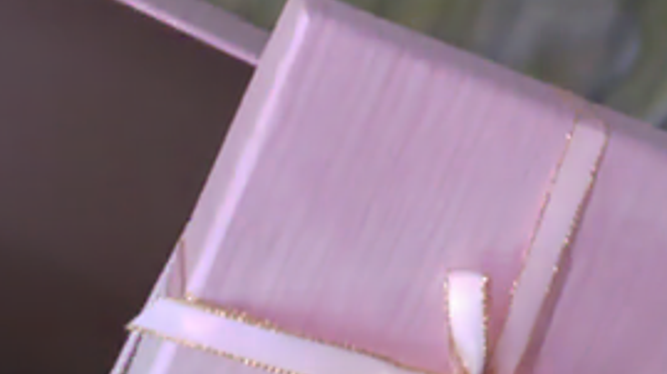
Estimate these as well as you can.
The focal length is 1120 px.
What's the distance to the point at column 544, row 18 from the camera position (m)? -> Around 0.37 metres.
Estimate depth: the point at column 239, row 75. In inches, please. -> 15 inches.
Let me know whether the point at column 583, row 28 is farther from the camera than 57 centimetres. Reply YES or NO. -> NO
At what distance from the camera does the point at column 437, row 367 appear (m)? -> 0.18 metres from the camera.
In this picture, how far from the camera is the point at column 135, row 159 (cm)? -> It's about 38 centimetres away.
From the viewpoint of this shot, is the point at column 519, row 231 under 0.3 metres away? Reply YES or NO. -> YES
